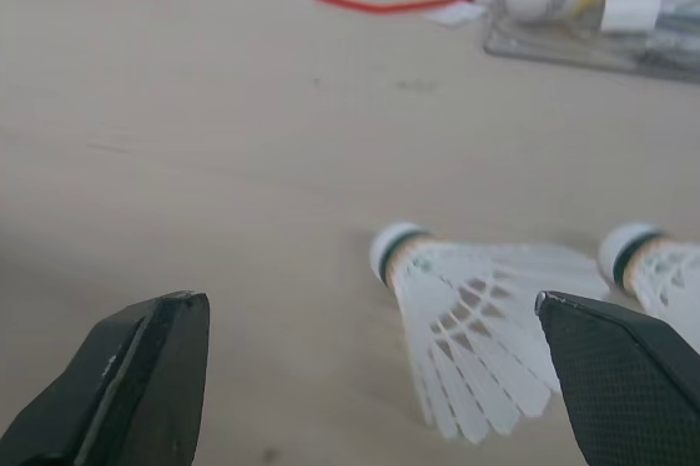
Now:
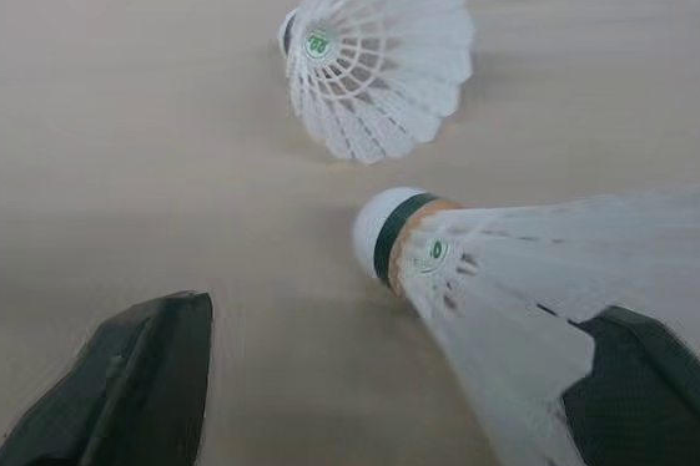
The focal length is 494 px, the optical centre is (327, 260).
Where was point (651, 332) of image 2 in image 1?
on the gripper
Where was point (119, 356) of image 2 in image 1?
on the gripper
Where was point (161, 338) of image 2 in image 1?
on the gripper
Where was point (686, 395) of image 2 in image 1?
on the gripper
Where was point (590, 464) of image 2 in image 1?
on the gripper
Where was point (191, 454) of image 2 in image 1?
on the gripper
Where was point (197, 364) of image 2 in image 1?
on the gripper
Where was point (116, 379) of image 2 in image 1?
on the gripper
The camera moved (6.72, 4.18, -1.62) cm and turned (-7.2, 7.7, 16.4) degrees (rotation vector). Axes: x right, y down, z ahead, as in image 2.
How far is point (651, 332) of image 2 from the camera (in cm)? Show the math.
In image 1: it moves with the camera, so can't triangulate
Depth by eye ≈ 7.2 cm
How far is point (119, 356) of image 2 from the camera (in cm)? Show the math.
In image 1: it moves with the camera, so can't triangulate
Depth by eye ≈ 6.6 cm
